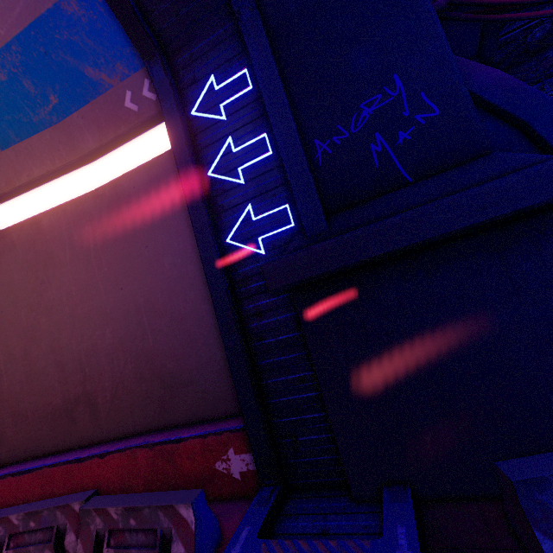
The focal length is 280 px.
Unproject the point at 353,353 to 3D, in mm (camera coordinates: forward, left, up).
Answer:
(4270, -1194, -1194)

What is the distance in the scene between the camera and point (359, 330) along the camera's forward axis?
4242 mm

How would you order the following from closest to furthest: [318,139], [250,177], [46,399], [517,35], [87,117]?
[318,139], [250,177], [87,117], [46,399], [517,35]

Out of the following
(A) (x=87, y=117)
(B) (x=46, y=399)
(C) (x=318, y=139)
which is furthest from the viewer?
(B) (x=46, y=399)

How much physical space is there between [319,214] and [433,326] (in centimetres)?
241

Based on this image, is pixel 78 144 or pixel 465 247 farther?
pixel 78 144

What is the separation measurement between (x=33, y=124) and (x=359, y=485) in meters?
10.5

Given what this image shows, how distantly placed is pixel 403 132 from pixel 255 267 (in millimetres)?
3354

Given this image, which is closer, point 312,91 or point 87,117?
point 312,91

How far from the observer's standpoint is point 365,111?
4672 mm

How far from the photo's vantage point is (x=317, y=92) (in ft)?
16.3

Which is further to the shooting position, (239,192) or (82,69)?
(82,69)

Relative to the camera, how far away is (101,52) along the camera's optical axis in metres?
6.07

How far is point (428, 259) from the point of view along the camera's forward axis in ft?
12.9

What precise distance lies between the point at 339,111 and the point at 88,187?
7035 millimetres

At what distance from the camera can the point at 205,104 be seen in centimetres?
571

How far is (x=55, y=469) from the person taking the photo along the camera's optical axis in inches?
253

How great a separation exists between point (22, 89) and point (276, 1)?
6.22 m

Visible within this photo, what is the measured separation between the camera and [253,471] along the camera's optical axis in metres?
5.20

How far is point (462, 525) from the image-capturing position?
11.1ft

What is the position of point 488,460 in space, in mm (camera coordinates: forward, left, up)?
(3664, -2811, -2445)

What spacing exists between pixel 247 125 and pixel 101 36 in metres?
3.92

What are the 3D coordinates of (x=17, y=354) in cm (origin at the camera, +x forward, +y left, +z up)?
(755, 707, -214)
